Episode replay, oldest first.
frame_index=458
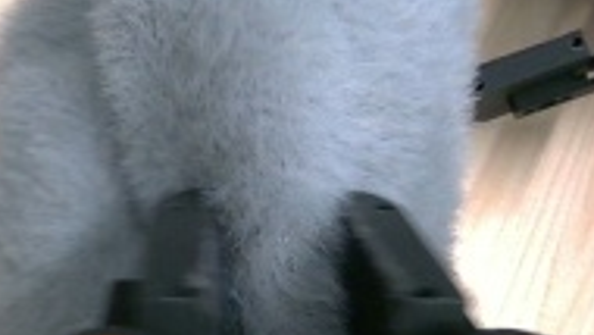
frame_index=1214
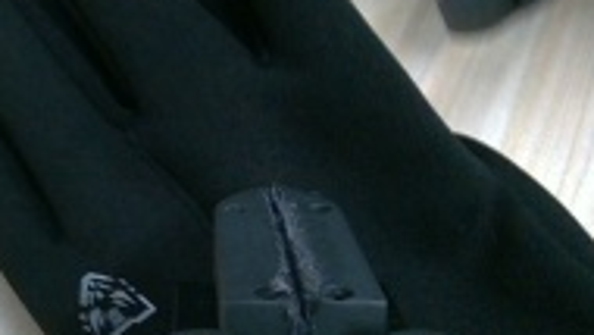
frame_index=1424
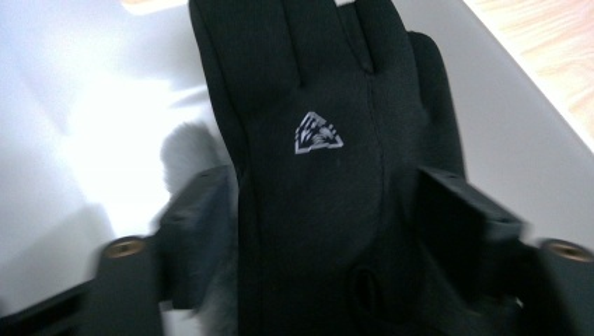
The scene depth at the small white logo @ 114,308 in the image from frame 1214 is 131 mm.
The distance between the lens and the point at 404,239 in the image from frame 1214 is 184 mm.
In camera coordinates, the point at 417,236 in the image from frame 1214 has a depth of 184 mm.
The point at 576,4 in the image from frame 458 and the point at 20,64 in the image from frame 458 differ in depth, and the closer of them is the point at 20,64 in the image from frame 458.
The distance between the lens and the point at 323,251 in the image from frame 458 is 105 mm.
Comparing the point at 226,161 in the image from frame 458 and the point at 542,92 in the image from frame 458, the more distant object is the point at 542,92 in the image from frame 458.
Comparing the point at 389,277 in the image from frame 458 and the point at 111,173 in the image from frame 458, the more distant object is the point at 111,173 in the image from frame 458.
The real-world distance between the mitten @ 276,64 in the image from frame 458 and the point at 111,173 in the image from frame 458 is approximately 35 mm.
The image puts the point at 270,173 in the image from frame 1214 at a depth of 177 mm.
